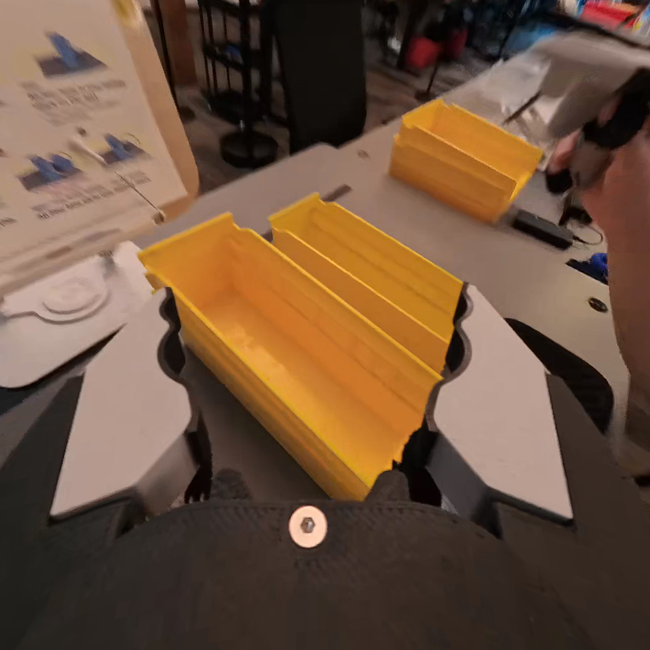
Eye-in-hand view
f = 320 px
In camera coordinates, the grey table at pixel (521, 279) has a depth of 60 cm.
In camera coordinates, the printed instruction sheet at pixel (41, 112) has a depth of 24 cm.
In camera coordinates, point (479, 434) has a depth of 7 cm.
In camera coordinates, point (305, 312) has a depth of 33 cm.
